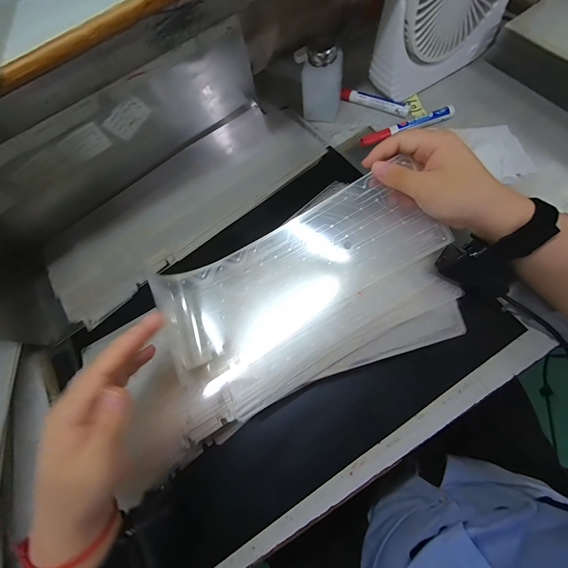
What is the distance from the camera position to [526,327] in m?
0.312

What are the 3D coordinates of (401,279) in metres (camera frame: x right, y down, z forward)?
(0.132, -0.005, 0.310)

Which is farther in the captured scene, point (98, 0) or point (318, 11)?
point (318, 11)

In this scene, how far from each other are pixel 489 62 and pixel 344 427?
1.996 ft

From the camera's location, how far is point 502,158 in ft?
1.233

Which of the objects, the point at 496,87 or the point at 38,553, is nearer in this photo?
the point at 38,553

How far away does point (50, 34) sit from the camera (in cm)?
18.7

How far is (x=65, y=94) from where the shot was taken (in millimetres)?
204

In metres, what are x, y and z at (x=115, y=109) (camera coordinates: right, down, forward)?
(-0.225, -0.232, 0.366)

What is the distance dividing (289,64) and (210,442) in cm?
63.7

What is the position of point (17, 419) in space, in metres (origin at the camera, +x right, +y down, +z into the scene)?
(-0.321, 0.163, 0.330)

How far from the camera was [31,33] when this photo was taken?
0.620ft

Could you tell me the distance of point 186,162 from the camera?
0.527 metres

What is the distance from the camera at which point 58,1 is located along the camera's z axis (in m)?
0.197

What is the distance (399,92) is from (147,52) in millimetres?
369

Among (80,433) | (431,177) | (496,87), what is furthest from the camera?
(496,87)

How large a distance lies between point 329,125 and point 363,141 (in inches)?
2.84

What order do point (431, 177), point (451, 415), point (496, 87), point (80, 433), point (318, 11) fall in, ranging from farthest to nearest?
point (318, 11), point (496, 87), point (451, 415), point (431, 177), point (80, 433)

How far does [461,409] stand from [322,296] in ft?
0.625

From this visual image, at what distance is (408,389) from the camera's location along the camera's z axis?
0.298 meters

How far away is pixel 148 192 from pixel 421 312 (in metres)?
0.505

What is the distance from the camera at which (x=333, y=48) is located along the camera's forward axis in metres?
0.374

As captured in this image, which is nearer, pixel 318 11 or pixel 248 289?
pixel 248 289
